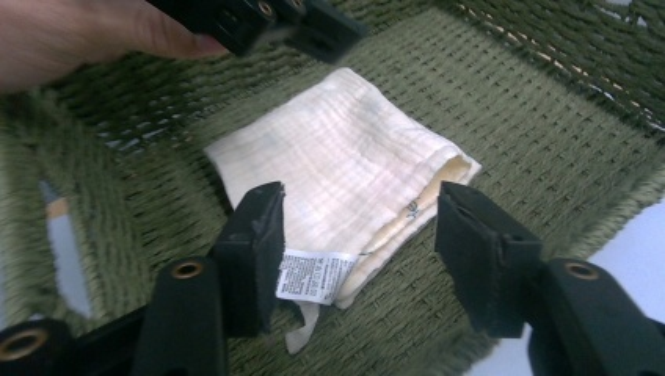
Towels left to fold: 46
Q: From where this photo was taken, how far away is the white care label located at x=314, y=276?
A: 19.3 centimeters.
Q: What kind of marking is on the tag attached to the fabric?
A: The tag has small dark printed text and symbols on a white background.
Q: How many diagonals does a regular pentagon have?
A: A regular pentagon has five diagonals.
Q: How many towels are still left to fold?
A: 46 towels
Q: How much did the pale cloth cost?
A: Can't tell from the photo.
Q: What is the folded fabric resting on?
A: It is resting on a green woven surface that looks like the inside of a basket or a wicker seat.
